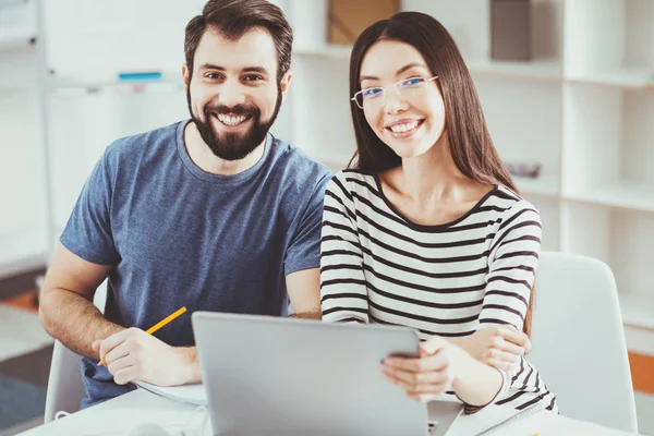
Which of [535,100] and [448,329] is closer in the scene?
[448,329]

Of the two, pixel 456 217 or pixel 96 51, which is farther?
pixel 96 51

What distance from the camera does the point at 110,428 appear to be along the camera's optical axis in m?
1.52

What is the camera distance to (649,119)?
3.36 meters

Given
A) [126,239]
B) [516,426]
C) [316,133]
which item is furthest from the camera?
[316,133]

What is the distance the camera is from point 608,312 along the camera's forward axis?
1.68 m

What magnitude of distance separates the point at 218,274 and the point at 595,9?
1.89 meters

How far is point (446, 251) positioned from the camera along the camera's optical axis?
162cm

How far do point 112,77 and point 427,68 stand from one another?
6.84ft

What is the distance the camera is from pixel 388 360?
1226 mm

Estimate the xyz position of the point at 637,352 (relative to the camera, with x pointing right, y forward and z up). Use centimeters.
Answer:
(99, 336, -43)

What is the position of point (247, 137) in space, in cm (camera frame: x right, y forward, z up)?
(-14, 182, 14)

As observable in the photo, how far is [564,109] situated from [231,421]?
2.19 meters

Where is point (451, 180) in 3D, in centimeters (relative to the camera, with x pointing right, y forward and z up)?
(20, 166, 6)

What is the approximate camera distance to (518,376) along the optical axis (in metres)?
1.58

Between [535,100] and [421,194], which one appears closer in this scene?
[421,194]

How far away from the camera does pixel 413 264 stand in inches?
64.6

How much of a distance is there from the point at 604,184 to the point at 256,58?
1.94 meters

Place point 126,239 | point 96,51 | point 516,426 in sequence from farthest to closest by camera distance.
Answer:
point 96,51 → point 126,239 → point 516,426

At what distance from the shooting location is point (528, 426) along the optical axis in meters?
1.47

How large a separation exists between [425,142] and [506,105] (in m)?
2.15

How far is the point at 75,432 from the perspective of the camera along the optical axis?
152 centimetres

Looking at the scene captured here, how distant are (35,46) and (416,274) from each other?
295 centimetres
